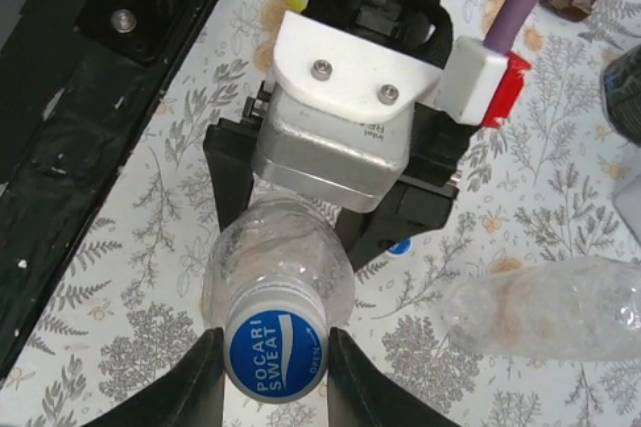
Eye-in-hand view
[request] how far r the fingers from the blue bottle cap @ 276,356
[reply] I'd put it at 14mm.
